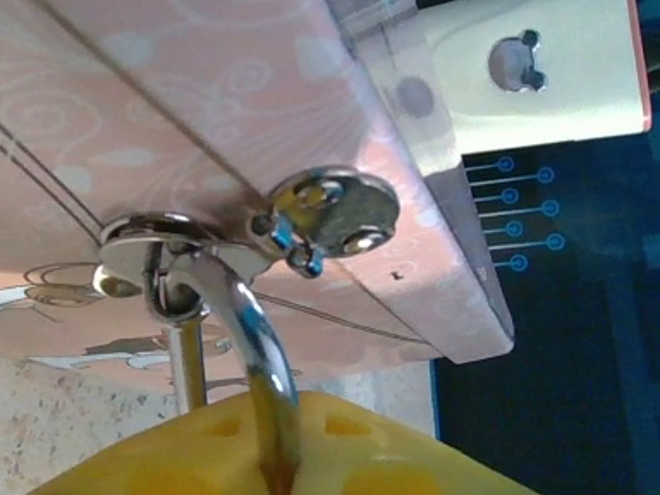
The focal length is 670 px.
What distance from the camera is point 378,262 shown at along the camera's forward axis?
115 mm

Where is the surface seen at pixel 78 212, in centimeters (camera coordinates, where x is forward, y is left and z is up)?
(8.7, 3.4, 0.5)

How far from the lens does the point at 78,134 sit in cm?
7.2

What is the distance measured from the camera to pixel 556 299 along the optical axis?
0.709 metres

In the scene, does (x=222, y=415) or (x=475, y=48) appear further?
(x=475, y=48)

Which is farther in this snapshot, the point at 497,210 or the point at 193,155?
the point at 497,210

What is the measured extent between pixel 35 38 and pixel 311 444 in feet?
0.171

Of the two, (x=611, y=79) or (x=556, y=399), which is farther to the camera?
(x=556, y=399)

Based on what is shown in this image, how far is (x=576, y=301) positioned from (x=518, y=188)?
0.133 m

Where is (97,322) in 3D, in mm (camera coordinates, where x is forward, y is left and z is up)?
(132, 47, -15)

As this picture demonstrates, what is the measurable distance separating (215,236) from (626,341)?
0.668 metres

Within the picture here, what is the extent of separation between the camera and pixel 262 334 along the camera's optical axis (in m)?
0.075

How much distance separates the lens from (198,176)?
0.081 meters

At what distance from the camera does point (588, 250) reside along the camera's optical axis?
709 mm

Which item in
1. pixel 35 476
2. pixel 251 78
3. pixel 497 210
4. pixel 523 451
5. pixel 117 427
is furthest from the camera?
pixel 497 210

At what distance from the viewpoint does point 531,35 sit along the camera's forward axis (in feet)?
1.644

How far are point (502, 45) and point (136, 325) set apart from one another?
0.441 metres

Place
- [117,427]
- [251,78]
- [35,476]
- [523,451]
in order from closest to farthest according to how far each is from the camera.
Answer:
[251,78]
[35,476]
[117,427]
[523,451]

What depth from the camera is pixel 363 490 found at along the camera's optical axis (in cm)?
7.3

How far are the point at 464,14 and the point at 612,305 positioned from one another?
34.1cm

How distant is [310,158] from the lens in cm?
8.0

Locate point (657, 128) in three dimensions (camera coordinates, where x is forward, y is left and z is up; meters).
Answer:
(0.711, -0.337, 0.125)

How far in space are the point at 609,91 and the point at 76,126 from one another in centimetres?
49.0
